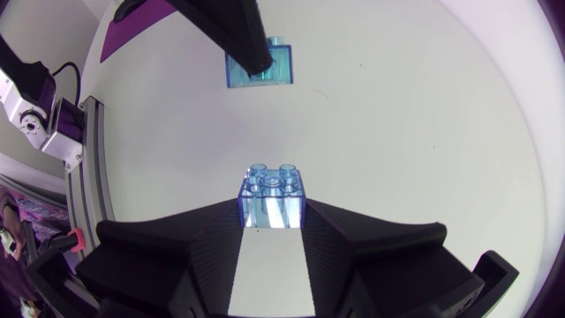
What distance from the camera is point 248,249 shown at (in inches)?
7.09

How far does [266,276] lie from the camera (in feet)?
0.558

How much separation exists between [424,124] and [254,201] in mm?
241

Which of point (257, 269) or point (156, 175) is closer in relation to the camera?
point (257, 269)

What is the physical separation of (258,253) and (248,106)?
161mm

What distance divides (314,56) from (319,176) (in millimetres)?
160

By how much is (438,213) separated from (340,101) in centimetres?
18.6

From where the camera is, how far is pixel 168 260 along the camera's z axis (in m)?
0.037

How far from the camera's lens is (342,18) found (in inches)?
10.79

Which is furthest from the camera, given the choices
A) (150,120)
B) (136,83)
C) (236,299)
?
(136,83)

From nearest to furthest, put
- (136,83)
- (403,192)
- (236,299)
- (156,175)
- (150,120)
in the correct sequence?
(236,299) < (403,192) < (156,175) < (150,120) < (136,83)

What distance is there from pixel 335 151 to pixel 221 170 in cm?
12.3

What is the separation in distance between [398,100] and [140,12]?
1.979ft

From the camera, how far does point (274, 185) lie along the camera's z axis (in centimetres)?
10.5

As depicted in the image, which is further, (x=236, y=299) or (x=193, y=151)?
(x=193, y=151)

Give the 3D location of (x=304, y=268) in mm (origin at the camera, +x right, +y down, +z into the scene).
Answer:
(28, 117, 171)

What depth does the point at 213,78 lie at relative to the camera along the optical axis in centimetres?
24.5

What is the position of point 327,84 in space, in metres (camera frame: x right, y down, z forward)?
(0.063, -0.078, 0.232)

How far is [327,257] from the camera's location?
57 millimetres

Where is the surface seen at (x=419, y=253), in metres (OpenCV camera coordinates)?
(0.038, 0.028, 0.037)

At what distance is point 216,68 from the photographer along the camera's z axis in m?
0.251

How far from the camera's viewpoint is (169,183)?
205 mm

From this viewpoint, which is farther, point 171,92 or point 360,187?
point 171,92
